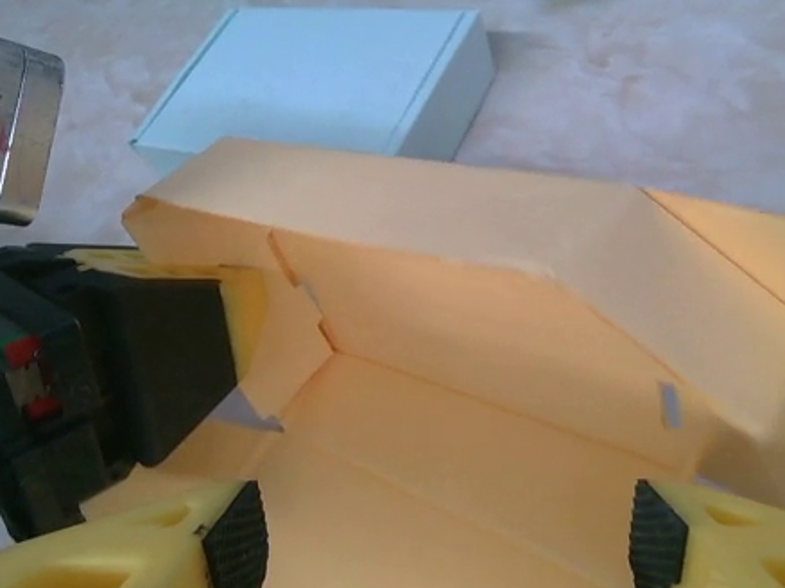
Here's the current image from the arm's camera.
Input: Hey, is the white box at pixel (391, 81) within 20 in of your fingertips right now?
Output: Yes.
